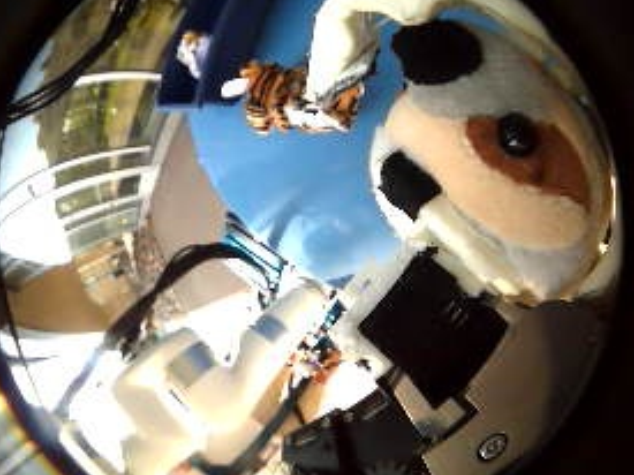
pixel (x=250, y=86) camera distance = 16cm
depth reading for pixel (x=351, y=190) = 24cm
depth separation pixel (x=247, y=367) to pixel (x=151, y=231) = 278cm
pixel (x=148, y=199) distance from viewpoint = 244cm
